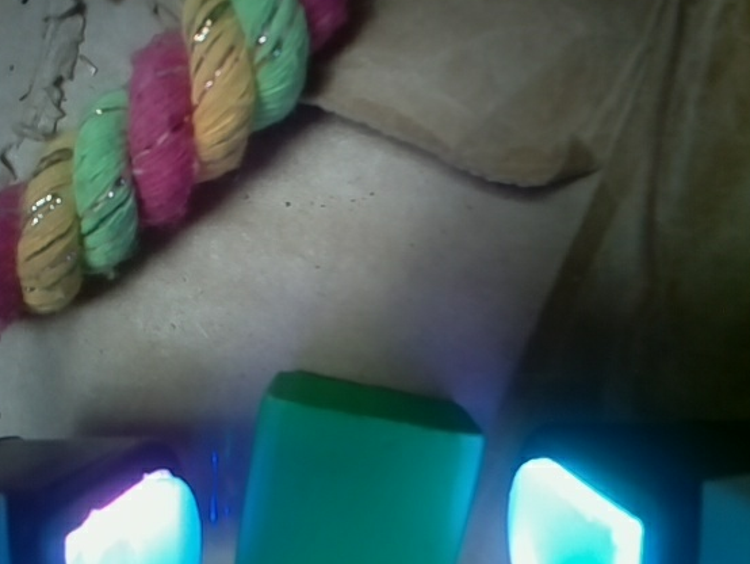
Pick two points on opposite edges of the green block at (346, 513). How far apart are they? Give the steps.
Actual size ≈ 2.9 cm
Edges: (246, 497), (463, 532)
Size in pixels = √((463 − 246)² + (532 − 497)²) = 220 px
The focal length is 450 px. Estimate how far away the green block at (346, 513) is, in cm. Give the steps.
Depth = focal length × actual size ÷ size in pixels = 450 × 2.9 ÷ 220 = 5.9 cm
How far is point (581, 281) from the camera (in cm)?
6.8
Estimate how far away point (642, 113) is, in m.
0.06
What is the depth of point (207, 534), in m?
0.07
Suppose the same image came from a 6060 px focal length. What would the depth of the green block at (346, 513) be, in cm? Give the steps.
Depth = focal length × actual size ÷ size in pixels = 6060 × 2.9 ÷ 220 = 79.9 cm
